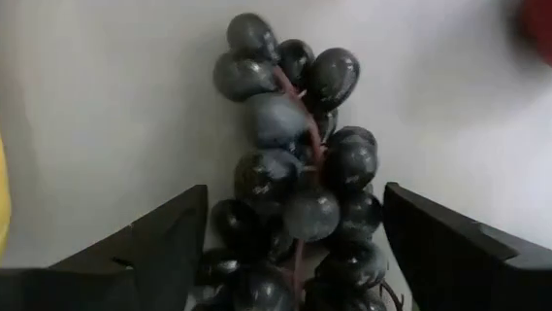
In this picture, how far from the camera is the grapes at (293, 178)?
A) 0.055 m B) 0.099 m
B) 0.099 m
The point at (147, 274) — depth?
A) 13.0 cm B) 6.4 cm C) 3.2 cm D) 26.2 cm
B) 6.4 cm
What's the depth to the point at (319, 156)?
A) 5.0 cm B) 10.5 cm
B) 10.5 cm
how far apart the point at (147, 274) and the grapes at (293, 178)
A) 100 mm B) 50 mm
B) 50 mm
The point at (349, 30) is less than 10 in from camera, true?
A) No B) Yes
B) Yes
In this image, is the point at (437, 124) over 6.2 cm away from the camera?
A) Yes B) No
A) Yes
